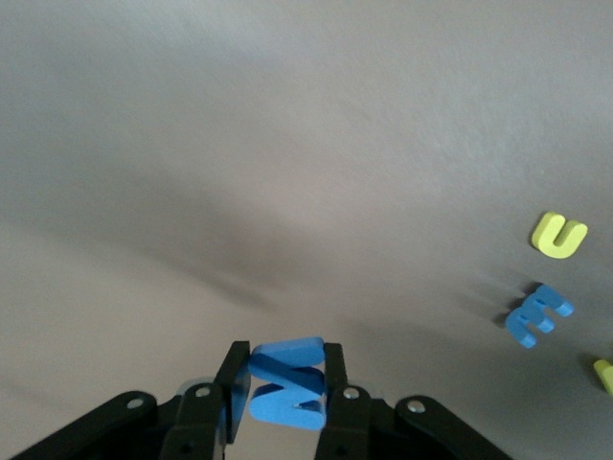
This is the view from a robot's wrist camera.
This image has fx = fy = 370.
1. More than 9 centimetres between the camera and the blue zigzag letter located at [288, 391]?
A: No
B: Yes
B
2. Estimate depth: the spot at pixel [262, 316].
A: 39.2 centimetres
B: 25.0 centimetres
C: 61.5 centimetres
D: 15.9 centimetres
B
3. Find the distance between the spot at pixel [170, 302] and the camera.
A: 25.1 centimetres
B: 46.4 centimetres
C: 13.5 centimetres
A
4. Please report the distance between the lens and the spot at pixel [541, 344].
A: 6.9 centimetres
B: 3.7 centimetres
C: 24.6 centimetres
D: 13.0 centimetres
C
5. What's the distance between the blue zigzag letter located at [288, 391] and the spot at pixel [43, 65]?
A: 22.1 centimetres
B: 46.0 centimetres
A
6. Relative to the spot at pixel [339, 402], how far back does the spot at pixel [165, 97] sit?
A: 9.7 centimetres
B: 5.3 centimetres
A
7. how about the spot at pixel [43, 65], is it farther than 11 centimetres from the camera
A: Yes
B: No
A
